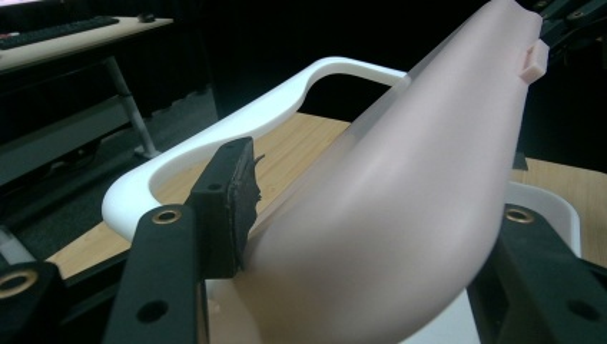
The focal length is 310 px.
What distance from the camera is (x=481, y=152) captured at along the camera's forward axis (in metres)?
0.078

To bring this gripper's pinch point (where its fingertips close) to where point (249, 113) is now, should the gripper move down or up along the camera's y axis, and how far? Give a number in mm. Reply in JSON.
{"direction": "up", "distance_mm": 26}

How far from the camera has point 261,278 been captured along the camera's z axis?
0.080m

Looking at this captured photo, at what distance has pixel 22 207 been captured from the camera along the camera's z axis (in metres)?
1.560

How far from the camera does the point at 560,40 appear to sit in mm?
190

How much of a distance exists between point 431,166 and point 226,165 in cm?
5.6

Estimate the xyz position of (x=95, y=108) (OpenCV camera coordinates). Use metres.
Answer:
(-1.041, -0.320, 1.540)

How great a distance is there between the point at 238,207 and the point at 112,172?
196.7 centimetres

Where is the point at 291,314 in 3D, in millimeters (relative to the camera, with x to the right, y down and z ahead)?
(-3, 35, 75)

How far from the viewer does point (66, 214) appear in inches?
58.78

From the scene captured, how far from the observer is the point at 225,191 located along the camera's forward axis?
8.0 centimetres

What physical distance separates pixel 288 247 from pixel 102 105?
6.010 feet

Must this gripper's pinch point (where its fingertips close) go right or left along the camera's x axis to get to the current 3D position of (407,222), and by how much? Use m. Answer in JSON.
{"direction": "right", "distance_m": 0.017}

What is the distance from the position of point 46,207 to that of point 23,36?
81.2 cm

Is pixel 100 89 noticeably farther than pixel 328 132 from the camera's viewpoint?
Yes

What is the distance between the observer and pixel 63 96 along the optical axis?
70.30 inches

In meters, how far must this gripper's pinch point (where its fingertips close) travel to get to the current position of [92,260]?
0.403

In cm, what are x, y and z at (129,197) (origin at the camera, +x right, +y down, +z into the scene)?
(-5.8, 0.8, 10.3)

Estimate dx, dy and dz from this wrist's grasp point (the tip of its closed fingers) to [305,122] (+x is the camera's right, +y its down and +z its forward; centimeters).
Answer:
(-0.1, -9.5, 51.7)

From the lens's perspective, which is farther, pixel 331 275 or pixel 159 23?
pixel 159 23

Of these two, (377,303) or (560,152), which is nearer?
(377,303)

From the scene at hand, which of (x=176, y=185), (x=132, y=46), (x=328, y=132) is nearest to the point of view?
(x=176, y=185)

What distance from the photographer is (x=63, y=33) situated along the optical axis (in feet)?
3.746

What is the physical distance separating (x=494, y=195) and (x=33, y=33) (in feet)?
5.439

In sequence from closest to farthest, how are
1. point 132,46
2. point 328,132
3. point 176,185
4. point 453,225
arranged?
point 453,225 → point 176,185 → point 328,132 → point 132,46

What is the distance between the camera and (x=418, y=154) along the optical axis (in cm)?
7.3

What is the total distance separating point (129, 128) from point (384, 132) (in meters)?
2.397
